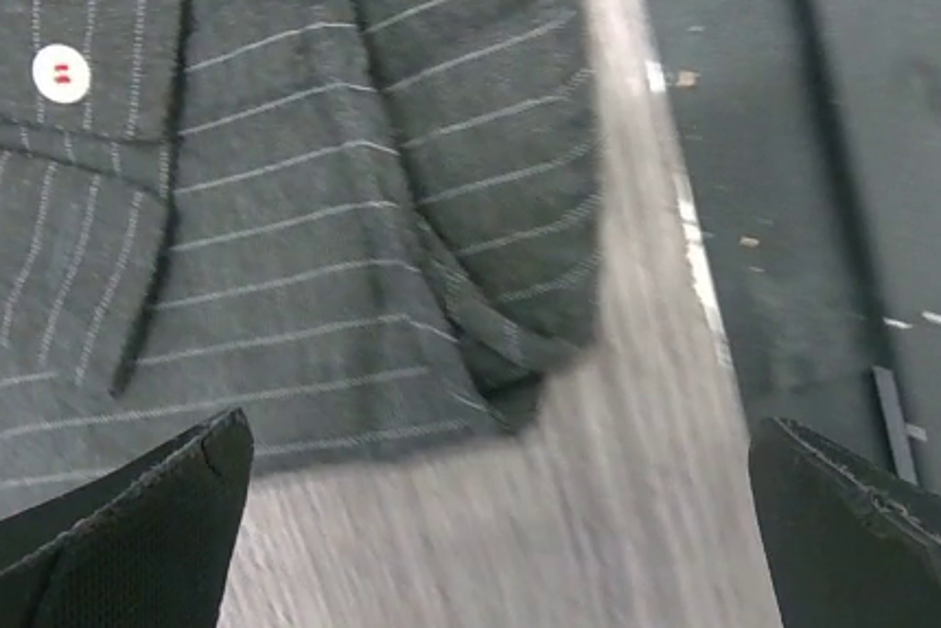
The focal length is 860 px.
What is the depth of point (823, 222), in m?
0.164
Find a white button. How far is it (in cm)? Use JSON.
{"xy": [57, 71], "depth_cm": 17.6}
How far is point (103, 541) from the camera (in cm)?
9.3
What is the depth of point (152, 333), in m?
0.189
